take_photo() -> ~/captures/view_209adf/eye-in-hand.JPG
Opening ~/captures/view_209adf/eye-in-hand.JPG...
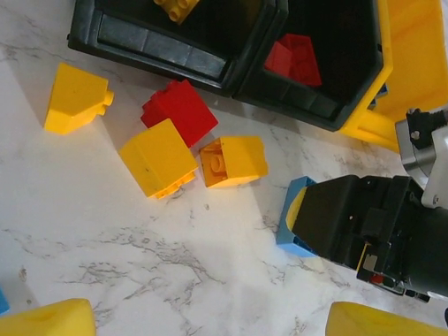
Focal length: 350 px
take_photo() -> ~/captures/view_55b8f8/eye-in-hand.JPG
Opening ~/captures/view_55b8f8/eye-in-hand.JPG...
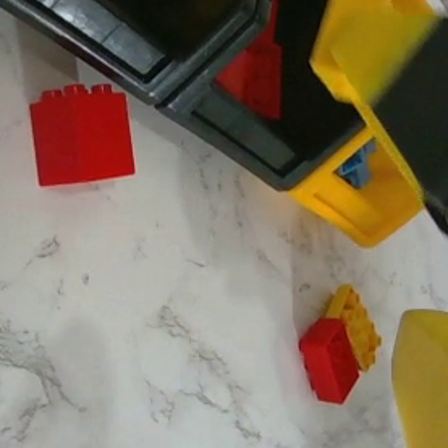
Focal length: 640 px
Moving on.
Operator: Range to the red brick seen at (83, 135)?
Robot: 27.2 centimetres.
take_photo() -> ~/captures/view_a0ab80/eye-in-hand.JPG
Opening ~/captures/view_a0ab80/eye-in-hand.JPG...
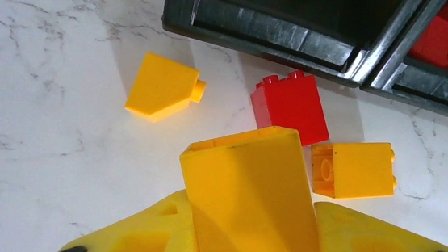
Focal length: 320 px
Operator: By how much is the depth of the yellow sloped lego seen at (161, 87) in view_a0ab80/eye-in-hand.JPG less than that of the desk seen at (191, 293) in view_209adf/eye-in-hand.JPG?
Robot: 9.4 centimetres.
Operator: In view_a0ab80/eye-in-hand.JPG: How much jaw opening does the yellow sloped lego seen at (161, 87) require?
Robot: 3.2 centimetres.
